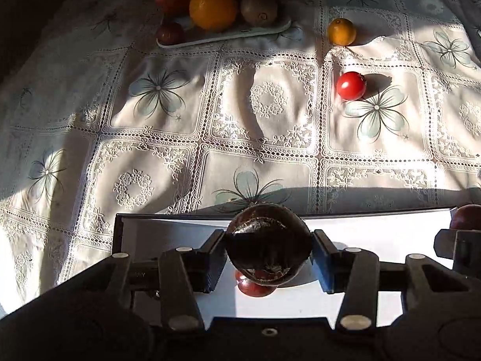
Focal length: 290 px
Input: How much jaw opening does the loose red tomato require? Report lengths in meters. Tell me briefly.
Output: 0.037 m or so.
